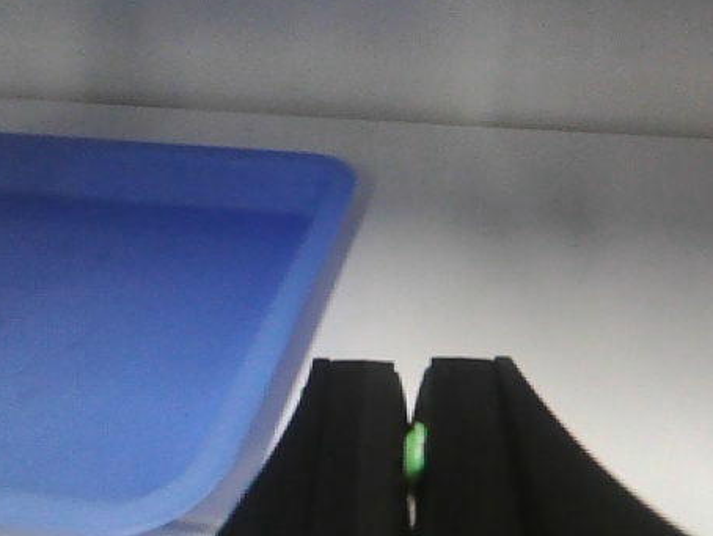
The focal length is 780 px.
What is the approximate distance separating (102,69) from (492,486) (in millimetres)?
588

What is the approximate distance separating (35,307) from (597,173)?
0.335 m

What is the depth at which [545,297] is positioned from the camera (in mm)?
389

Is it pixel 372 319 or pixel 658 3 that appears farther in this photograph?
pixel 658 3

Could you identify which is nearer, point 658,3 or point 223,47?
point 658,3

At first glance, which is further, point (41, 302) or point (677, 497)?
point (41, 302)

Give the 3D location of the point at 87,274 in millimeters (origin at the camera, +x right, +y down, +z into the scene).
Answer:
(-138, 3, 416)

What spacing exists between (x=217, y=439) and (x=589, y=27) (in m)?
0.379

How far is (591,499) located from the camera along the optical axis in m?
0.080

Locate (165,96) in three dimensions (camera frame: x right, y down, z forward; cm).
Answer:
(-14.8, -13.4, 60.9)

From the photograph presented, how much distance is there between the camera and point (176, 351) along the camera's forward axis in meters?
0.362

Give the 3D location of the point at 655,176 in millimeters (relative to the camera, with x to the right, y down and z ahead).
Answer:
(191, -58, 485)

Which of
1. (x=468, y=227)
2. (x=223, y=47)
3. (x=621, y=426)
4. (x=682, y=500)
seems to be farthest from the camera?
(x=223, y=47)

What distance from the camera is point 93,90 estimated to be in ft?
2.035

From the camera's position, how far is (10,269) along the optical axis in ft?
1.388

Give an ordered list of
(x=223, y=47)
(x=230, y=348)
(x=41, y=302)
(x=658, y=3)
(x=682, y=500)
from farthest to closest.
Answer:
(x=223, y=47) > (x=658, y=3) > (x=41, y=302) > (x=230, y=348) > (x=682, y=500)

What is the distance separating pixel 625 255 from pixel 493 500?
355mm

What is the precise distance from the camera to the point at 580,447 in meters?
0.093

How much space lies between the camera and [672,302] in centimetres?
38.0

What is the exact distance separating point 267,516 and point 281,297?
0.877 feet

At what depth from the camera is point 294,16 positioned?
0.551m

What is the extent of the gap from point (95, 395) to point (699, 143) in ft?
1.350

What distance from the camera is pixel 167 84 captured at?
0.603m
